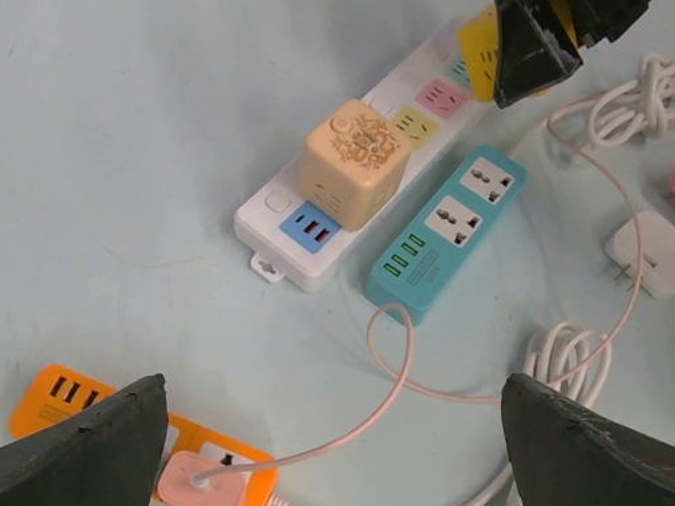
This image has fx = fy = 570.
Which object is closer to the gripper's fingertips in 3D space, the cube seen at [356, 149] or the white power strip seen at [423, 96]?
cube
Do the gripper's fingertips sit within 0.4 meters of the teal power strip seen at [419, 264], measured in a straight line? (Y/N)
Y
